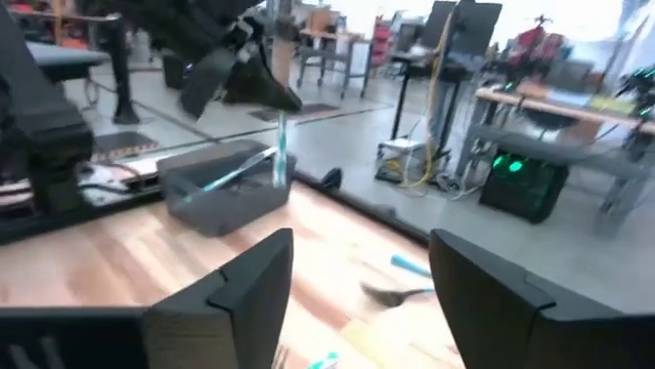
Give the depth of pixel x=265, y=120 relative to the camera. Use feet. Format: JSON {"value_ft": 13.4}
Give the depth of the dark bin @ x=224, y=195 relative to the camera. Use feet. Format: JSON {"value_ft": 1.5}
Give the depth of pixel x=346, y=77 relative to the camera. Use feet. Format: JSON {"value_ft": 17.7}
Give the depth of pixel x=138, y=138 relative to the camera. Use feet. Format: JSON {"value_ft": 10.0}
Give the depth of pixel x=617, y=105 relative to the camera. Use feet. Format: JSON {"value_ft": 7.8}
Give the depth of pixel x=512, y=221 relative to the camera. Use feet. Format: JSON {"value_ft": 8.3}
I'm wondering how far the dark bin @ x=224, y=195 is from pixel x=265, y=120. Use feet. Format: JSON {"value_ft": 12.4}
